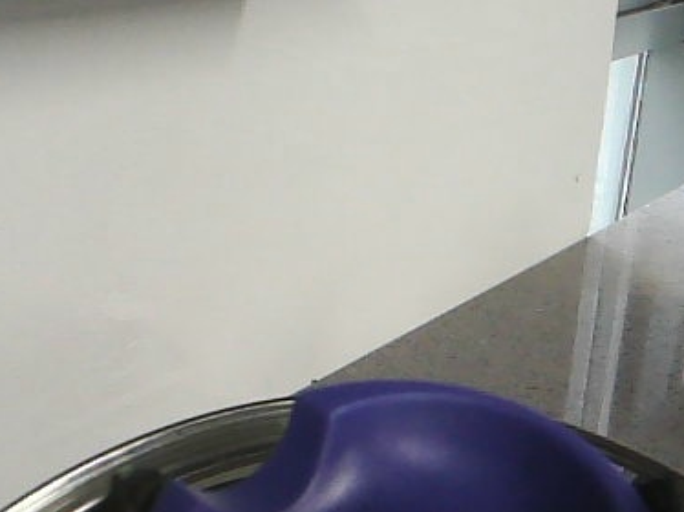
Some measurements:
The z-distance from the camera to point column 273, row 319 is 22.7 in.
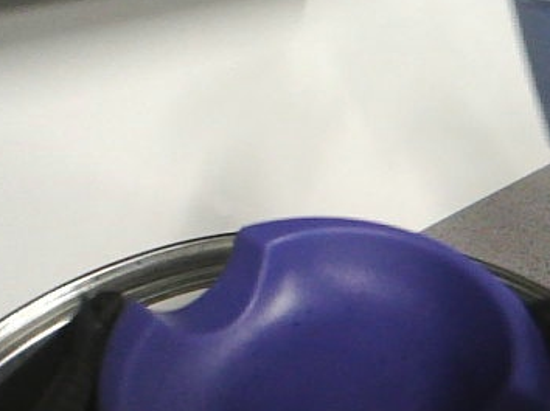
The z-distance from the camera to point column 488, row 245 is 27.5 in.
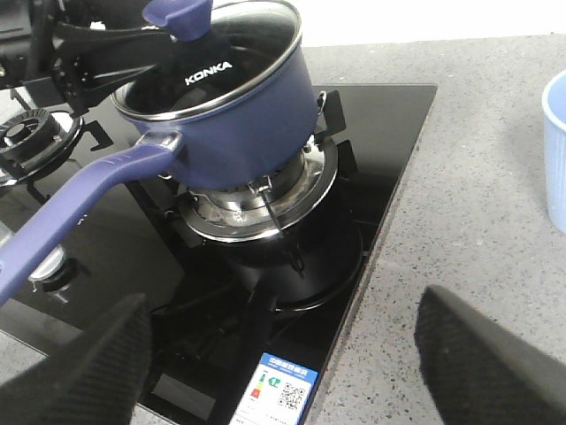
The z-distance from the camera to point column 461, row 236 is 13.8 in.
